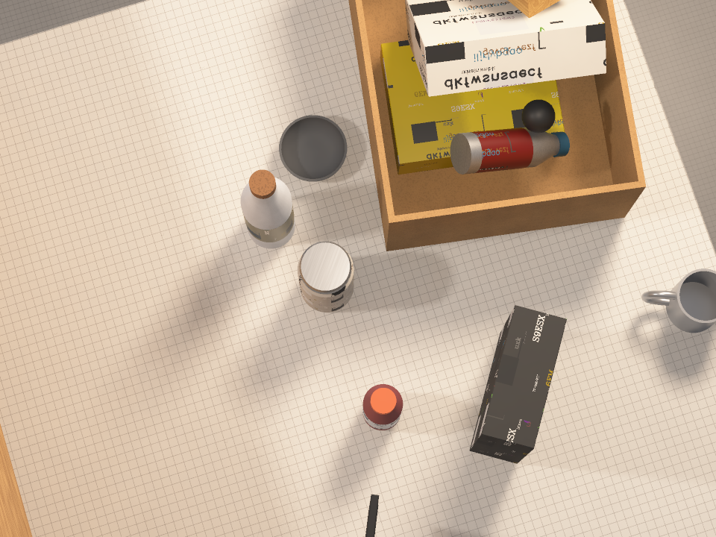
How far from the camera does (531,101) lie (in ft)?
7.36

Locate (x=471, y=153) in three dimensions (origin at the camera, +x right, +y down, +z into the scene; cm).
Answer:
(13.3, -13.4, 213.6)

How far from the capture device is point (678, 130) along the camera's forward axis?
123.93 inches

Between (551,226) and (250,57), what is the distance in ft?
1.43

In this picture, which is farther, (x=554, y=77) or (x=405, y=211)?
(x=405, y=211)

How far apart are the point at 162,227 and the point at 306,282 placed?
246mm

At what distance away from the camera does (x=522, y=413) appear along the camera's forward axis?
202.4 cm

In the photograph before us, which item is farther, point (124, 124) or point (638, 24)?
point (638, 24)

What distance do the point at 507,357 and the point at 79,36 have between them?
71.2cm

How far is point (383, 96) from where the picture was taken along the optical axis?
2307 mm

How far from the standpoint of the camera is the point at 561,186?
2.29 metres

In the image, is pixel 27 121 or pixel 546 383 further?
pixel 27 121

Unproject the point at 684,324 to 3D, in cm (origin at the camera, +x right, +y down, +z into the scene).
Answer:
(39.6, 6.8, 222.4)

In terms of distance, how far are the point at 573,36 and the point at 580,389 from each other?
0.44 m

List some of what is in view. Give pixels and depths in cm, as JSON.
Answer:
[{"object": "bowl", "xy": [312, 148], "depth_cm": 229.3}]

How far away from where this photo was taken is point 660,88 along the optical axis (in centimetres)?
316.1

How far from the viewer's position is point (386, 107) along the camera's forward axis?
2.30 metres

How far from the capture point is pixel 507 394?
6.652 feet
